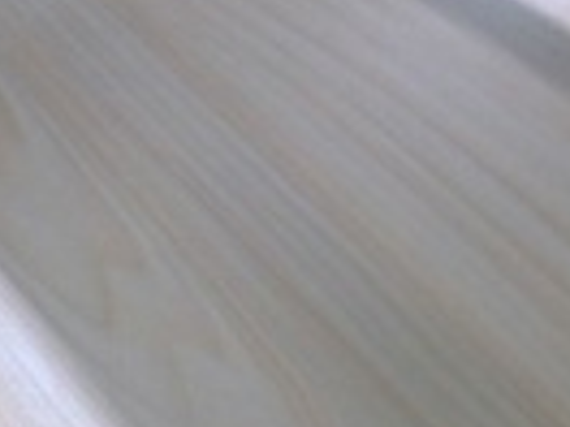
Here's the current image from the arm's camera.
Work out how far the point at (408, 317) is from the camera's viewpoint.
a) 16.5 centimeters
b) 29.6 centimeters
b

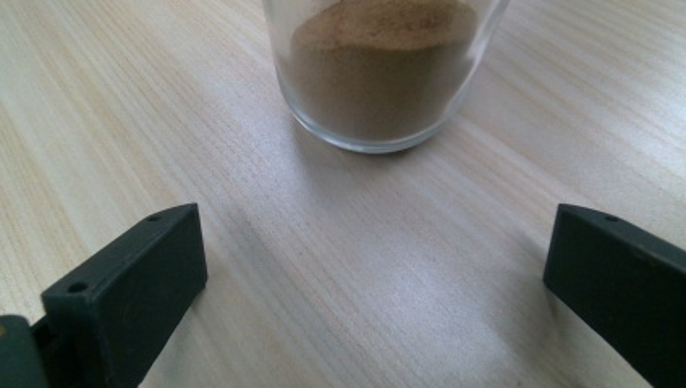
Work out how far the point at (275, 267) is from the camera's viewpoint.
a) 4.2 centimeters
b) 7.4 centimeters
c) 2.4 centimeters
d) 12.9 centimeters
d

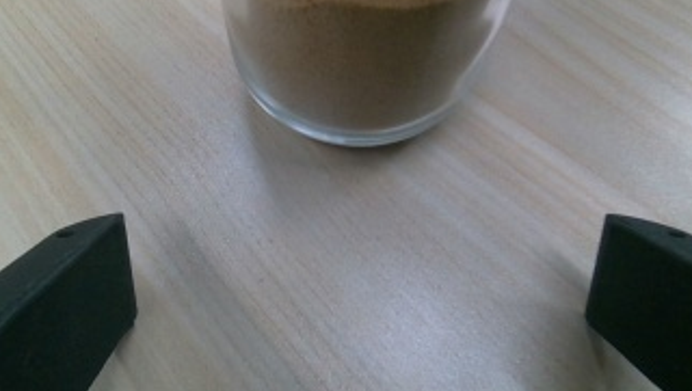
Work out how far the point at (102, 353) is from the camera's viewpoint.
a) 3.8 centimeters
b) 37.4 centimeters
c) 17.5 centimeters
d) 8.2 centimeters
d

